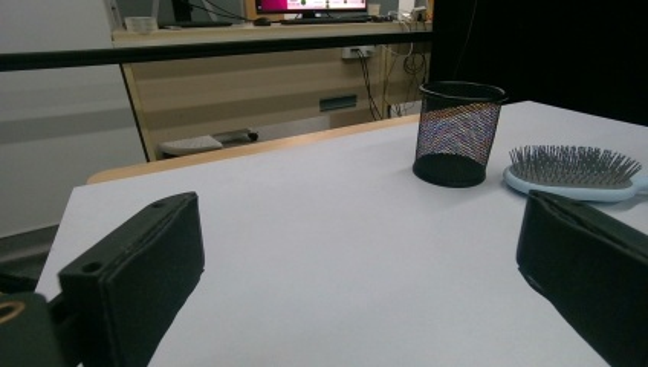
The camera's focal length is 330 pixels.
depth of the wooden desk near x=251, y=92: 145.3 cm
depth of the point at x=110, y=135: 124.2 cm
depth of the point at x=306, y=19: 172.3 cm
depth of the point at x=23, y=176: 117.9 cm
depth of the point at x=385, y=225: 30.2 cm
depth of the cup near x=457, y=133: 33.8 cm
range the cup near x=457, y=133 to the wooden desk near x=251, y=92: 125.4 cm
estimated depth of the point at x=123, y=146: 127.7 cm
